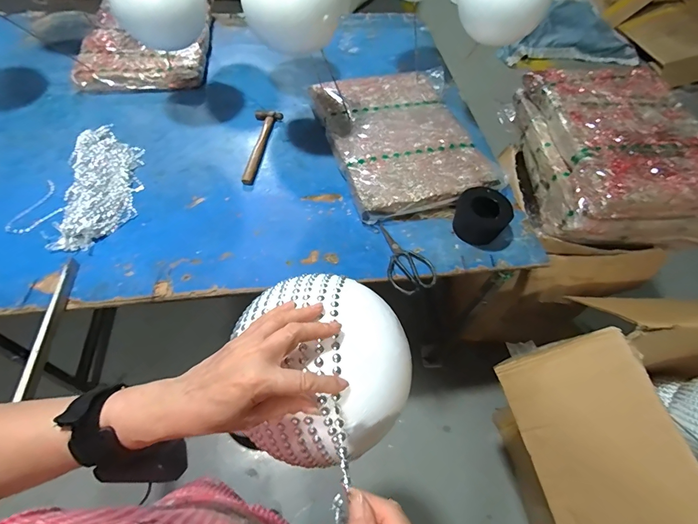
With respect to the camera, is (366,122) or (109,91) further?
(109,91)

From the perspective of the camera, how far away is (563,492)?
71.8cm

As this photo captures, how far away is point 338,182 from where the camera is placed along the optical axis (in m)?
0.911

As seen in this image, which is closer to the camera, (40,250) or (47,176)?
(40,250)

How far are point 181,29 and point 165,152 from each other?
28.9cm

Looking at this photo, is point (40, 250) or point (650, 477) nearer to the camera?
point (650, 477)

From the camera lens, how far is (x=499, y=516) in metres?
1.137

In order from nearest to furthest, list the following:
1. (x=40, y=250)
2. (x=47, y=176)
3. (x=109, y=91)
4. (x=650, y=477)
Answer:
(x=650, y=477), (x=40, y=250), (x=47, y=176), (x=109, y=91)

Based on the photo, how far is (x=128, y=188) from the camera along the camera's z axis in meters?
0.881

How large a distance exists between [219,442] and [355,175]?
99.3cm

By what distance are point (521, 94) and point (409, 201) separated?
60.1 centimetres

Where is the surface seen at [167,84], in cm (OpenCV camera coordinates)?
(-54.2, -53.0, 110.6)

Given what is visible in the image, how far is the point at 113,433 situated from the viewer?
10.93 inches

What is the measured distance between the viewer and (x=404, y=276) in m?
0.783

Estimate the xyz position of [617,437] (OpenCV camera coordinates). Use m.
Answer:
(0.499, 0.326, 0.688)

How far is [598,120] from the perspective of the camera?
3.066 ft

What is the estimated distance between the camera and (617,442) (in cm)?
68.7

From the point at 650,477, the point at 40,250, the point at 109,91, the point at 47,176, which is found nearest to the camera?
the point at 650,477

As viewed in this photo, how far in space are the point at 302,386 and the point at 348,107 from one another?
910mm

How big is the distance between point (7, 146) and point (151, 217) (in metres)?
0.512

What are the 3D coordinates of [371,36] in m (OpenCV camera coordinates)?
(0.086, -0.874, 1.432)

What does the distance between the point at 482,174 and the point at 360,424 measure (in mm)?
739

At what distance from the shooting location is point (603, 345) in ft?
2.378
